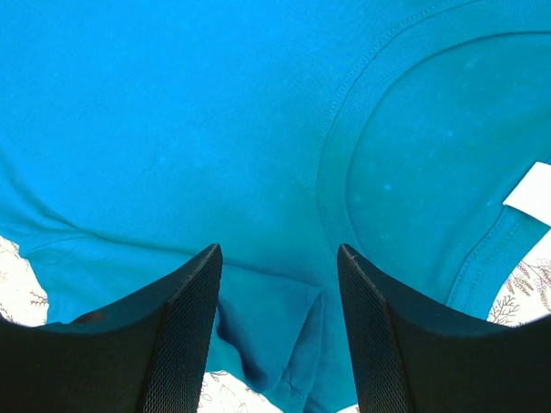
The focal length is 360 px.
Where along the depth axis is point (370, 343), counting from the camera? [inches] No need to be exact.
4 in
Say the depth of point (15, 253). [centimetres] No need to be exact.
25 cm
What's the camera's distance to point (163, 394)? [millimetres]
78 mm
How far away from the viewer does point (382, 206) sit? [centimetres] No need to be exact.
19 cm
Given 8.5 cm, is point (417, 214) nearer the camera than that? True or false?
false
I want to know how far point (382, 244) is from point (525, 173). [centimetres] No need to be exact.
8 cm
